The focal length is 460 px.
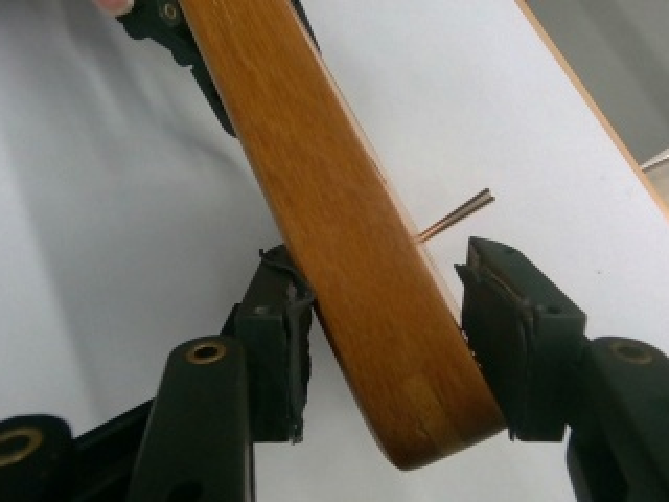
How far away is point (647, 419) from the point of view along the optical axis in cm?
5.3

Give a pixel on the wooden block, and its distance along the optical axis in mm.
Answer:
(327, 189), 88 mm

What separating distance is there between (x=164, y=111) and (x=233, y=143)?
0.037 m

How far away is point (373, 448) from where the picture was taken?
201 millimetres

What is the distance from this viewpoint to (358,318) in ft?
0.273

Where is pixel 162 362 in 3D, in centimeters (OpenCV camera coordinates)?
(-6.9, 4.5, 18.3)

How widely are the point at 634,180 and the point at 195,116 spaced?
372 millimetres

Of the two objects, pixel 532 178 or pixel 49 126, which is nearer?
pixel 49 126

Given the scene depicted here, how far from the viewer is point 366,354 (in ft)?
0.268

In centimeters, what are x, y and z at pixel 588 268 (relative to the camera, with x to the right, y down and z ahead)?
(18.0, 1.3, 31.4)

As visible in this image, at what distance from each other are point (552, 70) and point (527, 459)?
0.354m

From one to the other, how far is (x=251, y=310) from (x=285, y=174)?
0.094 ft

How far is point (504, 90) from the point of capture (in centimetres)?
36.8

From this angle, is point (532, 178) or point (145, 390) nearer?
point (145, 390)

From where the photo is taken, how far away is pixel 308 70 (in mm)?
93

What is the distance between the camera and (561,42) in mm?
1597

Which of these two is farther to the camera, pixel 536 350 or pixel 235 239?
pixel 235 239

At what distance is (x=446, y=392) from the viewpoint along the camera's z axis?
80mm
